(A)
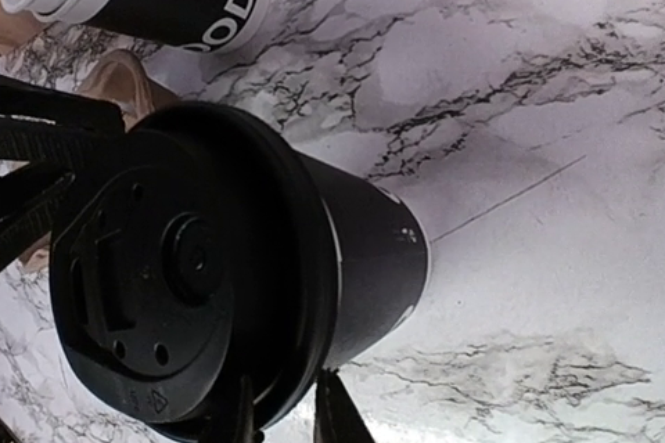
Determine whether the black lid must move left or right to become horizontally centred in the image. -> right
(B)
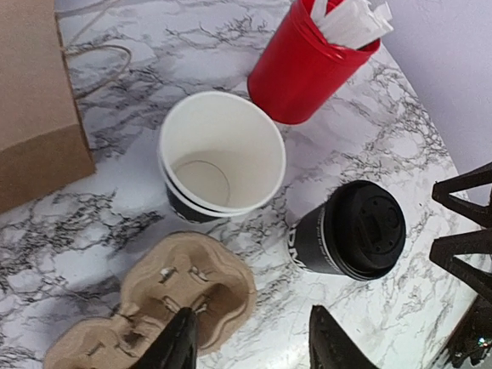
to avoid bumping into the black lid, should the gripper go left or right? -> left
